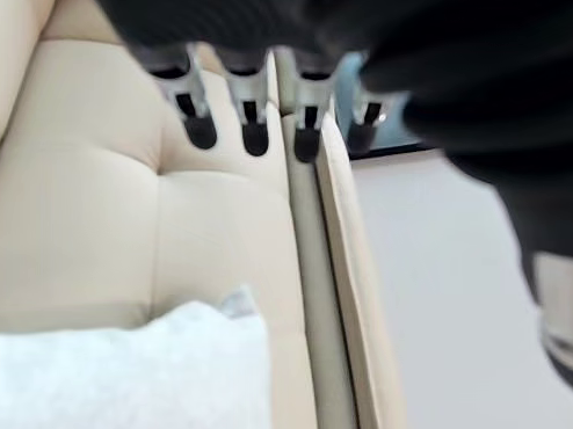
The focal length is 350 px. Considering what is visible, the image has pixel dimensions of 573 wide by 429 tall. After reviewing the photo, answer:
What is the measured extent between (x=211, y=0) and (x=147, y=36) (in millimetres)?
23

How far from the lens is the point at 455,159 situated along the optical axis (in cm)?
8.3

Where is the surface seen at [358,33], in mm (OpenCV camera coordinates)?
(11, -28, 53)

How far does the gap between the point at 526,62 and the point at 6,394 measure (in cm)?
16.7

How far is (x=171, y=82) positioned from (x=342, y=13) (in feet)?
0.261

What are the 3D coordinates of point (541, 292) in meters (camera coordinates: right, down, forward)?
(0.076, 0.023, 0.101)

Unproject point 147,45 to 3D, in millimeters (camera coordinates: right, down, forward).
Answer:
(-31, -38, 82)

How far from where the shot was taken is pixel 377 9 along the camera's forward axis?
4.8 centimetres

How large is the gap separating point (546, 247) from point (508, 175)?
0.027 meters

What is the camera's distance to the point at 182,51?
9.6 centimetres

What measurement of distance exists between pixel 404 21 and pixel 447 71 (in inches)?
0.44

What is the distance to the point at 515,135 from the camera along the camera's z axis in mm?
63

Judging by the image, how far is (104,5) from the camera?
0.233 ft

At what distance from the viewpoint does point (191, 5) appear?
63mm

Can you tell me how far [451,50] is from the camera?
0.163 ft

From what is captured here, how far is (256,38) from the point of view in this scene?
6.9 cm

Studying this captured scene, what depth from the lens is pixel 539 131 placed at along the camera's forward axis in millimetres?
64
